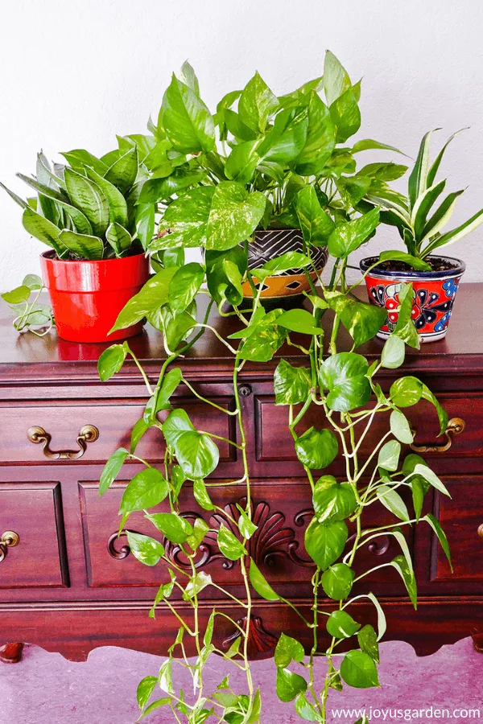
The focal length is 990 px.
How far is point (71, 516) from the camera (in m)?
1.610
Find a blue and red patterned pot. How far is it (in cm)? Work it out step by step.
Pixel: (424, 295)
Opposite edges: (367, 288), (453, 301)
Size in the image = sqrt((453 - 367)^2 + (301 - 288)^2) = 87 px
Actual size: about 13.7 cm
Distance = focal length * actual size / size in the image = 990 * 13.7 / 87 = 155.9 cm
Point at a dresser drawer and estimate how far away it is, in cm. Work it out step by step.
Pixel: (262, 546)
Opposite edges: (84, 534), (412, 544)
Size in the image = sqrt((412 - 84)^2 + (544 - 534)^2) = 328 px
Actual size: about 53.5 cm
Distance = focal length * actual size / size in the image = 990 * 53.5 / 328 = 161.5 cm
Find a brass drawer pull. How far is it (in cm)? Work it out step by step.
Pixel: (63, 454)
Opposite edges: (30, 442), (97, 438)
Size in the image = sqrt((97 - 30)^2 + (442 - 438)^2) = 67 px
Actual size: about 10.4 cm
Distance = focal length * actual size / size in the image = 990 * 10.4 / 67 = 153.7 cm
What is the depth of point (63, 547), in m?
1.619
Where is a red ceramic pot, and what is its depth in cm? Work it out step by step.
Pixel: (92, 294)
Opposite edges: (51, 302), (146, 281)
Size in the image = sqrt((146 - 51)^2 + (302 - 281)^2) = 97 px
Actual size: about 15.9 cm
Distance = focal length * actual size / size in the image = 990 * 15.9 / 97 = 162.3 cm
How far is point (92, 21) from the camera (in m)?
1.895
